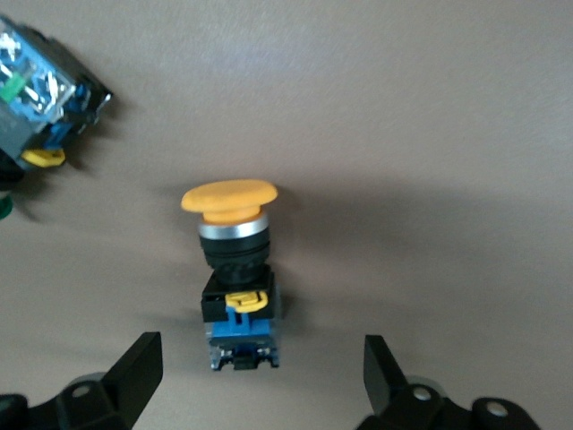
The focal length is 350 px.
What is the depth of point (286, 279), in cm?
17.4
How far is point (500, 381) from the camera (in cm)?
18.6
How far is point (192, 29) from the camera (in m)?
0.146
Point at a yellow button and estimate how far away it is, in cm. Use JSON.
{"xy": [226, 202], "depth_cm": 13.8}
